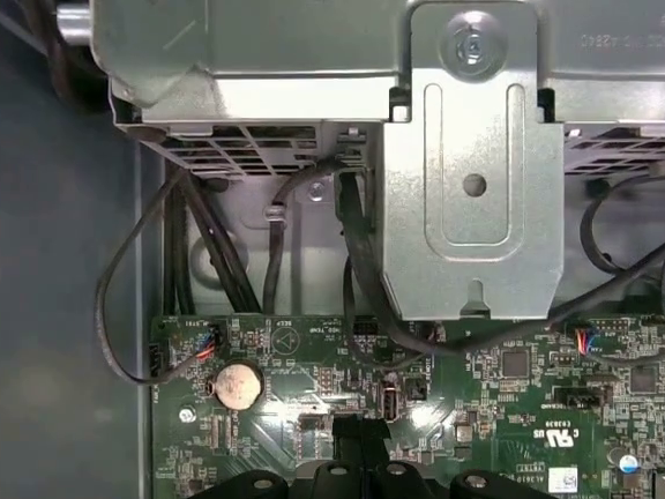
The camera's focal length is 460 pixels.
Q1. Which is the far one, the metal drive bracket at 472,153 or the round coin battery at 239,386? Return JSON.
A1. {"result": "round coin battery"}

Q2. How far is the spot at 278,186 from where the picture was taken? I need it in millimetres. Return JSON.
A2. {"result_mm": 221}

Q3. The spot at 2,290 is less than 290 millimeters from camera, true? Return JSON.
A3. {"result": true}

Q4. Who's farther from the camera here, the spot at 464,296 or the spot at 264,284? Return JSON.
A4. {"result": "spot at 264,284"}

